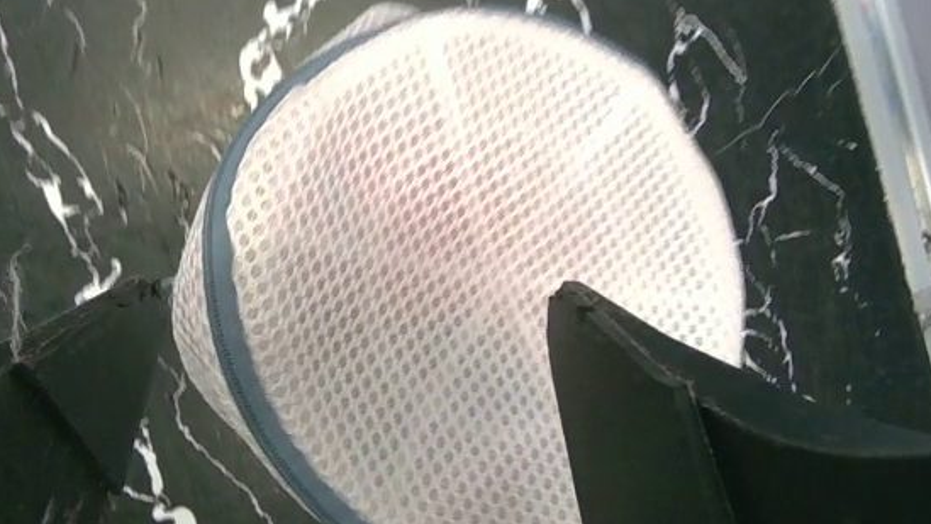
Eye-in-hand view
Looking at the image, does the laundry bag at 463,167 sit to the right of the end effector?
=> yes
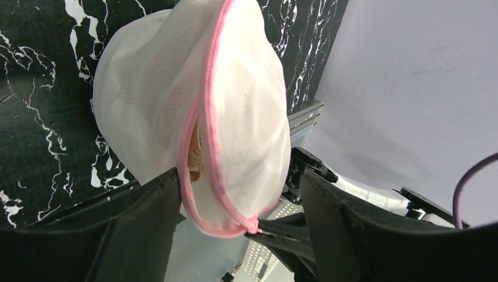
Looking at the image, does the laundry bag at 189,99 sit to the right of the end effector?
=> no
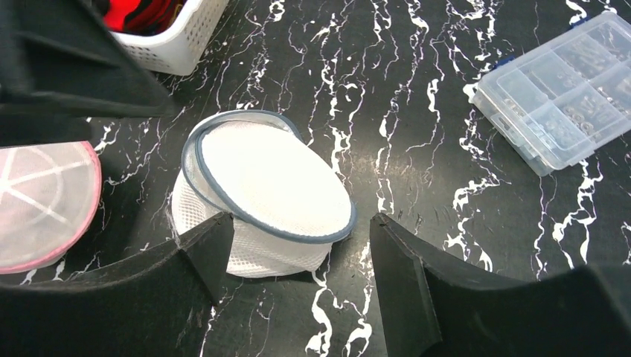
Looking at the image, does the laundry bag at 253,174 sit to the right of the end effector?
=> no
